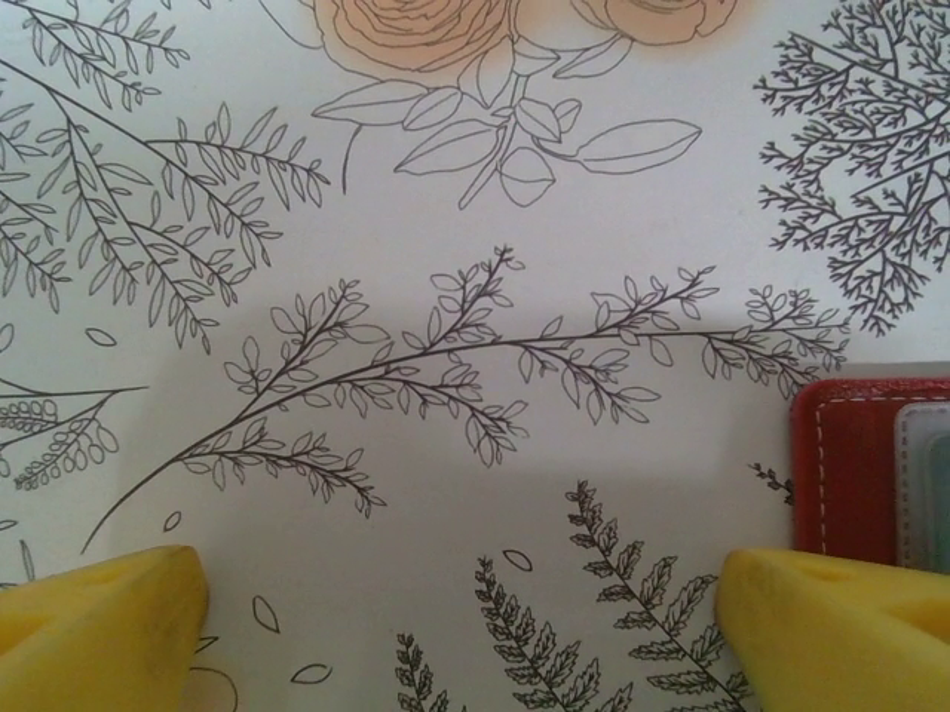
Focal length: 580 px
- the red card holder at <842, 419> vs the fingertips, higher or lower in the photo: higher
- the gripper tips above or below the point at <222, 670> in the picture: above
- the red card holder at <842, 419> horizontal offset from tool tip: right: 5.2 centimeters
